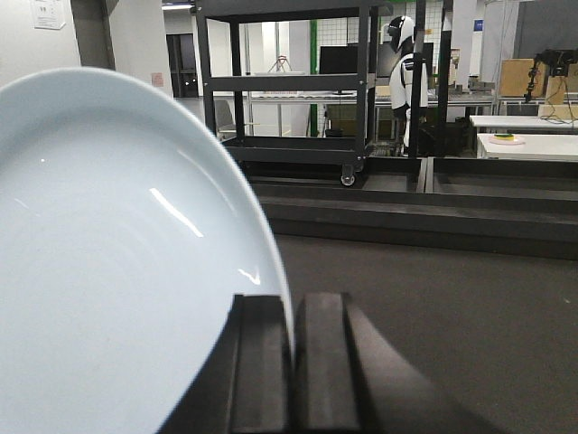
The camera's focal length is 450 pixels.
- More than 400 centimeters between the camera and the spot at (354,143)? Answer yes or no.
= No
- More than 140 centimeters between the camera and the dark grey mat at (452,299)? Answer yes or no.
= No
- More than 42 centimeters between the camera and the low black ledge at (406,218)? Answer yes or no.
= Yes
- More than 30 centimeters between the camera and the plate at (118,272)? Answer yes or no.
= No
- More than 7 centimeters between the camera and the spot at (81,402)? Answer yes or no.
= Yes
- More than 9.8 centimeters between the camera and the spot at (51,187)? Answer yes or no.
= Yes
